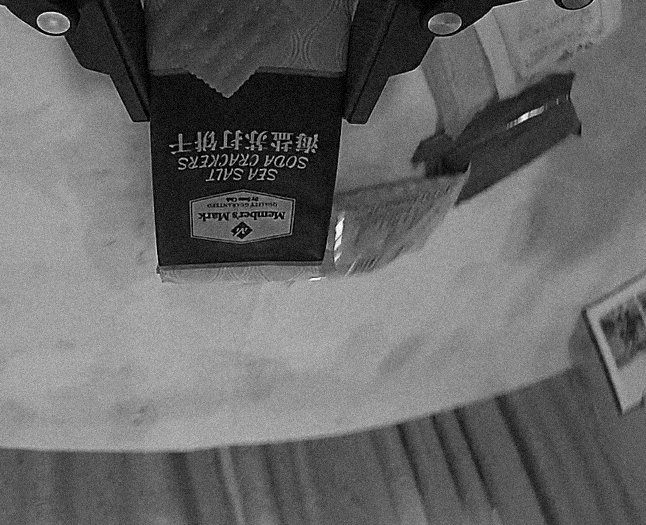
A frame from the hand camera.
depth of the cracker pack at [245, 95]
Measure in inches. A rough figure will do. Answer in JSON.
{"answer_in": 4}
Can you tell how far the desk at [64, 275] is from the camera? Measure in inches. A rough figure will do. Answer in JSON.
{"answer_in": 9}
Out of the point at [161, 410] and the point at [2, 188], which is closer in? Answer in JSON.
{"answer": "point at [2, 188]"}
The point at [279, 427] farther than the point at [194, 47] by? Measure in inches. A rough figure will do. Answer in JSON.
{"answer_in": 13}
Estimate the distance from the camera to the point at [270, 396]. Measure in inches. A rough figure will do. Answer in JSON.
{"answer_in": 16}
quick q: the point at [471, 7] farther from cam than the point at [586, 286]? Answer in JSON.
{"answer": false}
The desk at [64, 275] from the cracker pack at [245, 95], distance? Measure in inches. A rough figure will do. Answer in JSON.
{"answer_in": 7}
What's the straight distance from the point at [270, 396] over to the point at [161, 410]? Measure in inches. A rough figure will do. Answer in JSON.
{"answer_in": 4}
